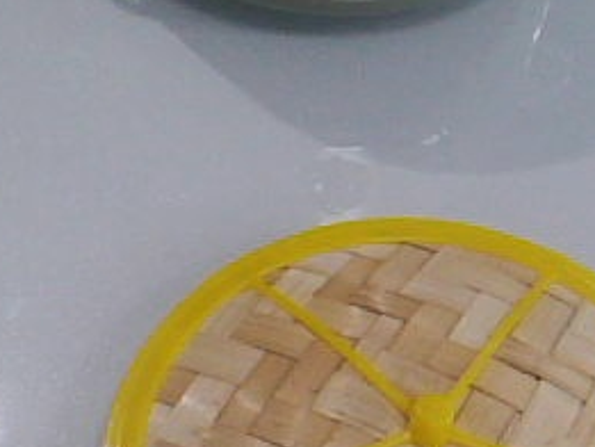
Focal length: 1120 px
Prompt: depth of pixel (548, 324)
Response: About 411 millimeters from the camera.

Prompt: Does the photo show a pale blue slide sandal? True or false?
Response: False

